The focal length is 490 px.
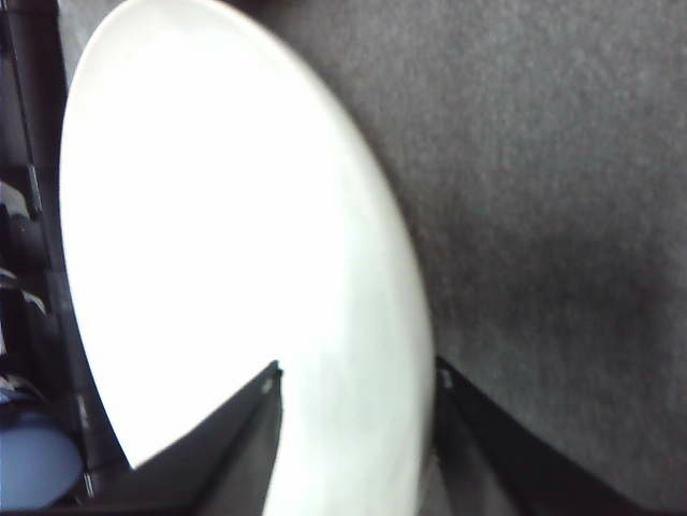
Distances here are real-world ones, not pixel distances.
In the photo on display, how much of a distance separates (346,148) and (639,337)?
0.275 ft

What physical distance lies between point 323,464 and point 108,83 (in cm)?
15.0

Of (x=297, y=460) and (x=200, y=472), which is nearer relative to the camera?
(x=200, y=472)

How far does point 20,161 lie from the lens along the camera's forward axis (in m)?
0.246

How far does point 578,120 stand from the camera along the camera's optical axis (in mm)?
105

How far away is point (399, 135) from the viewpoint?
13.3 centimetres

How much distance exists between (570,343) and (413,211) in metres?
0.052

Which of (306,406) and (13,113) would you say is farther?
(13,113)

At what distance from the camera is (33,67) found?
0.237m

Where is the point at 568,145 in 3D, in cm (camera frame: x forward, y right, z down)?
(10.7, 4.6, -2.4)

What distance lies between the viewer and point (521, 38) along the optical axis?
0.357 feet

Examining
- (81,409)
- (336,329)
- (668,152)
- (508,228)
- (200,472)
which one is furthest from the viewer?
(81,409)

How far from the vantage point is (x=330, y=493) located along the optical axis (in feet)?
0.499

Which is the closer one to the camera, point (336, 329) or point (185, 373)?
point (336, 329)

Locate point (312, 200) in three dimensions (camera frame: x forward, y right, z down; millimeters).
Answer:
(145, -13, -17)

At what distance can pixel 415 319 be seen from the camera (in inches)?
4.52

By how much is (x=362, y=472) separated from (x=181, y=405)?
10.8cm

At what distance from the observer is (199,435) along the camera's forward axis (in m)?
0.087

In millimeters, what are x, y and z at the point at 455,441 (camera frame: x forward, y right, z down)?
(99, 20, 37)

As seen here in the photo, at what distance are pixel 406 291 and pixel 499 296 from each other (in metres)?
0.024

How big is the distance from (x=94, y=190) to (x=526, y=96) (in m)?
0.182

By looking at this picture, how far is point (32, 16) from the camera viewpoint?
232 millimetres

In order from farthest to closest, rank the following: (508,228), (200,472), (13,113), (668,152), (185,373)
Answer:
(13,113) → (185,373) → (508,228) → (668,152) → (200,472)
